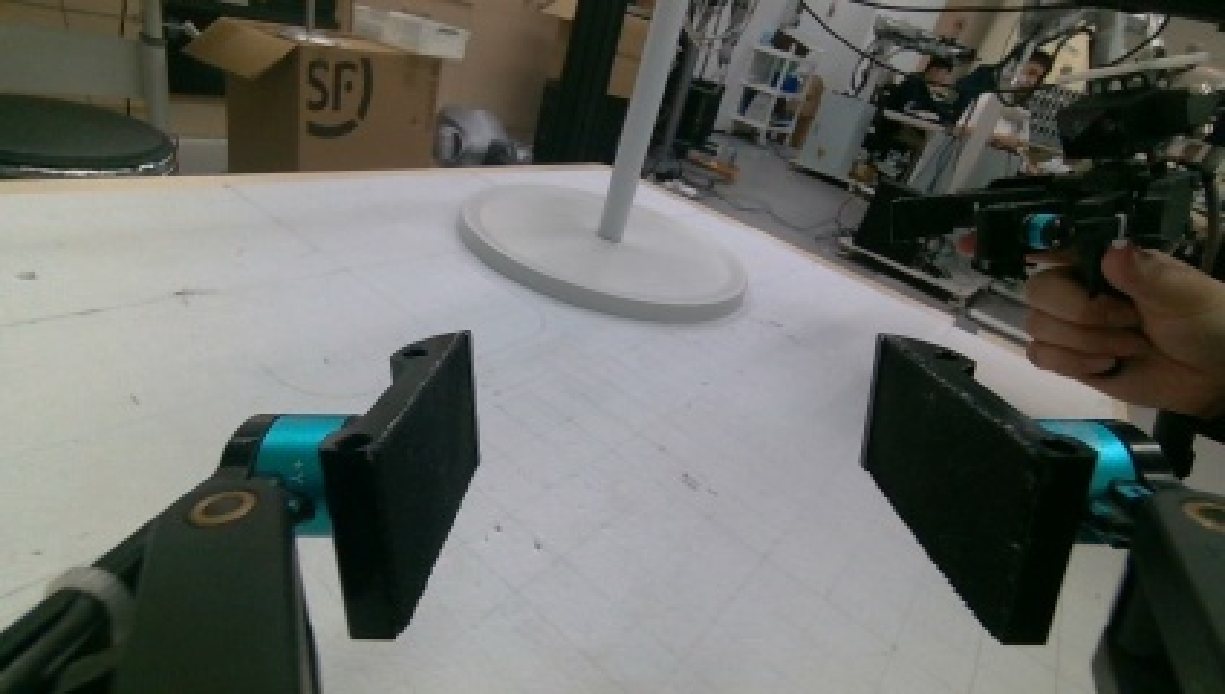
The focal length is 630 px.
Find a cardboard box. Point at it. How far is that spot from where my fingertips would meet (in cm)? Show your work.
Where the fingertips would meet: pixel (666, 387), depth ~ 11.4 cm
Cardboard box: pixel (330, 105), depth ~ 162.1 cm
Forward = object depth - fingertip depth = 162.1 - 11.4 = 150.7 cm
Right of the fingertips ~ -74.3 cm
Down from the fingertips ~ -63.3 cm
Distance = sqrt(forward**2 + right**2 + down**2) = sqrt(150.7**2 + (-74.3)**2 + (-63.3)**2) = 179.5 cm
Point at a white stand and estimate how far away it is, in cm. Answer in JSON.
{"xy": [541, 232], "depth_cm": 42.3}
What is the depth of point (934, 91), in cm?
388.2
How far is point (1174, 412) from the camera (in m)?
0.342
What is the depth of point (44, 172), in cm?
85.7
